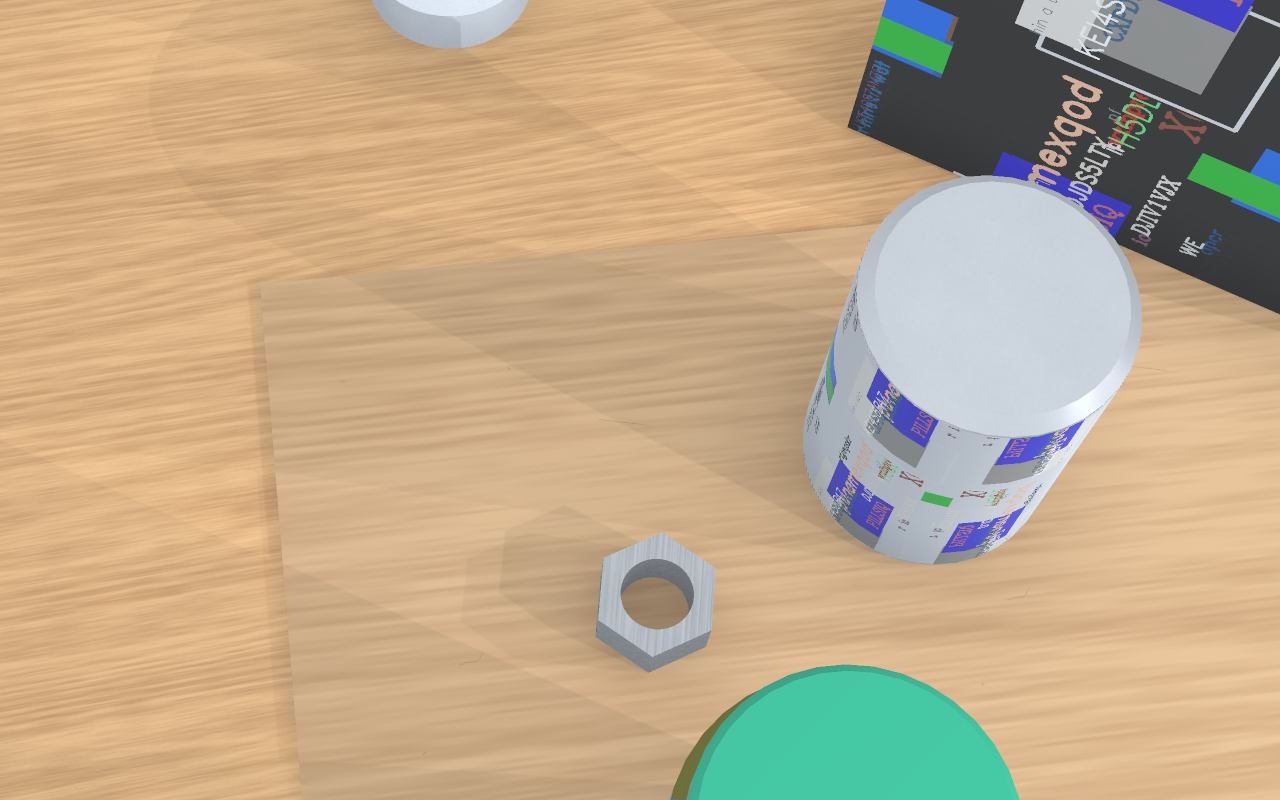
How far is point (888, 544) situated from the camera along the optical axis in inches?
24.41

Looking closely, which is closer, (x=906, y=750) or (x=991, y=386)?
(x=906, y=750)

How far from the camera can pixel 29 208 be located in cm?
66.1

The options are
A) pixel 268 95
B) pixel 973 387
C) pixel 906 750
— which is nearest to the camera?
pixel 906 750

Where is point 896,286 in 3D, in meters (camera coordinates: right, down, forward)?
(0.065, -0.029, 0.544)

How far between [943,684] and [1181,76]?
0.184 meters

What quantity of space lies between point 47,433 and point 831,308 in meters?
0.240

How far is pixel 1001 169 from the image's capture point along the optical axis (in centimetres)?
66.9

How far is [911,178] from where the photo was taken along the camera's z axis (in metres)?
0.685

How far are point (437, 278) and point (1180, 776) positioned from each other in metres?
0.265

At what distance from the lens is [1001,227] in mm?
552

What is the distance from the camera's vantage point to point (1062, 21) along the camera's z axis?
1.944 feet

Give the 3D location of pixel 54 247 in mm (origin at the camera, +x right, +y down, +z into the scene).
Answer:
(-180, -47, 656)

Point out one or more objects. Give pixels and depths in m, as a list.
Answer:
- nut (670, 568): 0.615 m

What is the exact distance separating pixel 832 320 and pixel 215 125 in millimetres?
204

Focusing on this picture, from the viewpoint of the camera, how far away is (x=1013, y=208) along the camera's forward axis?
555 millimetres

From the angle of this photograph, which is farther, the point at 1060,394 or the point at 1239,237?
the point at 1239,237

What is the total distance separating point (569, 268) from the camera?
2.173 ft
